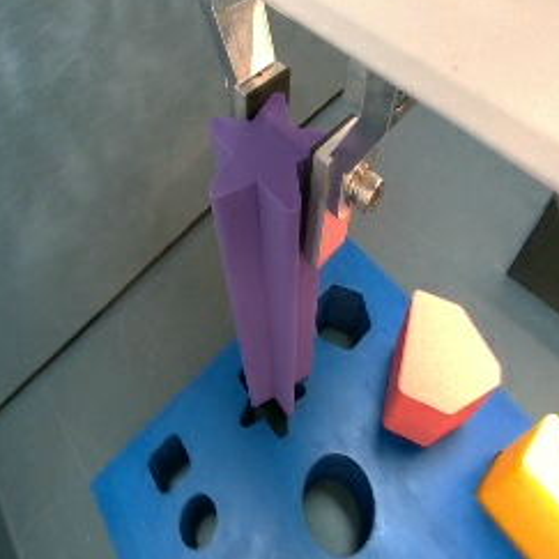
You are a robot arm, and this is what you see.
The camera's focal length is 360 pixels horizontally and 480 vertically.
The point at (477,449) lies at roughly 223 mm from the camera.
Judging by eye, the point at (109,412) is 288 mm from the camera.
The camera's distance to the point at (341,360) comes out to 252 mm.
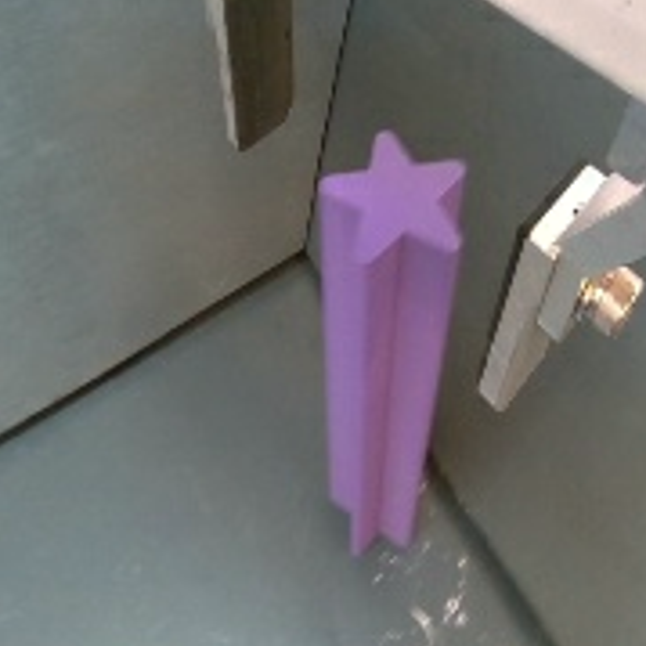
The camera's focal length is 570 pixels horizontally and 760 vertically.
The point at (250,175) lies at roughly 338 mm from the camera.
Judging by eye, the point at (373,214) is 160 mm from the camera.
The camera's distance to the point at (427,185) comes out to 166 mm.
